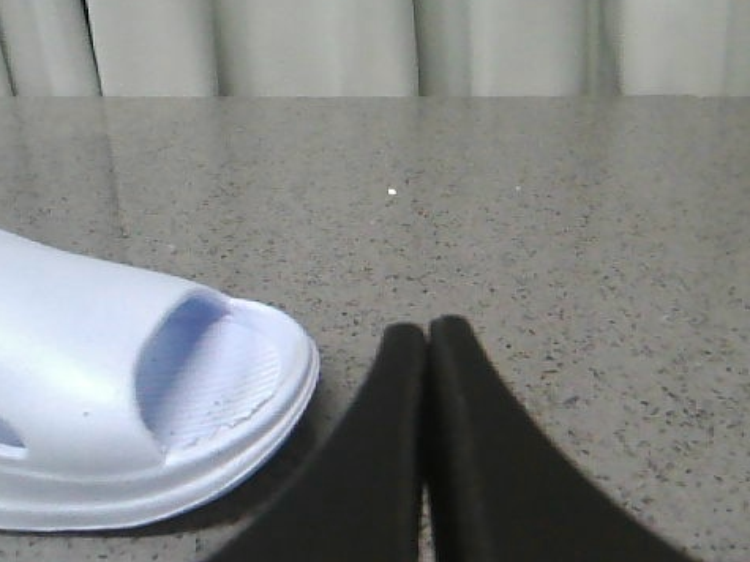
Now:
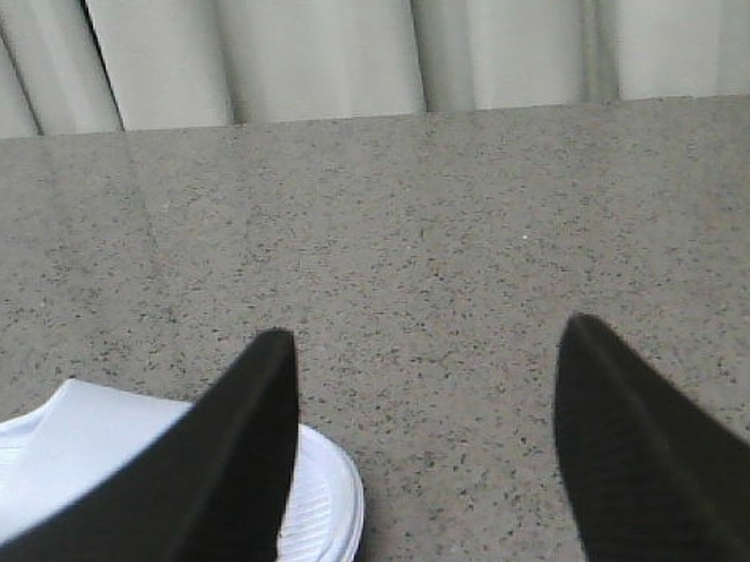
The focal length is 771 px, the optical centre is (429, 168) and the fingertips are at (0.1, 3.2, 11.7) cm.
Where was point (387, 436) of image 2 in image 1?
[353, 337]
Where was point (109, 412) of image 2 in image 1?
[29, 256]
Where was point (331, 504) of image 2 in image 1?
[281, 363]
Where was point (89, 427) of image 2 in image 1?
[3, 271]
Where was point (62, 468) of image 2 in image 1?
out of view
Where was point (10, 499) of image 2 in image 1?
out of view
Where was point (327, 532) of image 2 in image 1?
[274, 385]
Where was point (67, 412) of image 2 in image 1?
out of view
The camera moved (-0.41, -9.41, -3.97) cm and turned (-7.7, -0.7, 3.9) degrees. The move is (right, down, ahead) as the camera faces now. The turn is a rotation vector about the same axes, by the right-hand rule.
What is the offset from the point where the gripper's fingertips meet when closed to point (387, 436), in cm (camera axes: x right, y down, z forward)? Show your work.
Match in image 1: (353, 337)
Lens distortion: small
Corrected for the turn = (353, 337) rotated by (7.7, 0.7, -3.9) degrees = (372, 235)
Shift in y = 235 - 436 = -201 px
Pixels from centre = 235 - 168 = 67 px
Depth = (focal length × move down - pixels from centre × move ahead) / shift = (771 × (-9.41) - 67 × (-3.97)) / (-201) = (-7255.11 - (-265.99)) / (-201) = -6989.12 / (-201) = 34.8 cm
Right of the camera = (x - centre x) × depth / focal length = (387 - 429) × 34.8 / 771 = -1.9 cm
Down from the camera = (y - centre y) × depth / focal length = (436 - 168) × 34.8 / 771 = 12.1 cm
Offset = (right, down, depth) - fingertips = (-1.9, 12.1, 34.8) - (0.1, 3.2, 11.7) = (-2.0, 8.9, 23.1) cm
Between the fingers? no
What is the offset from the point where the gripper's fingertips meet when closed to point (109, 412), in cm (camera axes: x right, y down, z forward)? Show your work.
Match in image 1: (29, 256)
Lens distortion: small
Corrected for the turn = (29, 256) rotated by (7.7, 0.7, -3.9) degrees = (48, 178)
Shift in y = 178 - 412 = -234 px
Pixels from centre = 178 - 168 = 10 px
Depth = (focal length × move down - pixels from centre × move ahead) / shift = (771 × (-9.41) - 10 × (-3.97)) / (-234) = (-7255.11 - (-39.7)) / (-234) = -7215.41 / (-234) = 30.8 cm
Right of the camera = (x - centre x) × depth / focal length = (109 - 429) × 30.8 / 771 = -12.8 cm
Down from the camera = (y - centre y) × depth / focal length = (412 - 168) × 30.8 / 771 = 9.7 cm
Offset = (right, down, depth) - fingertips = (-12.8, 9.7, 30.8) - (0.1, 3.2, 11.7) = (-12.9, 6.5, 19.1) cm
Between the fingers? no
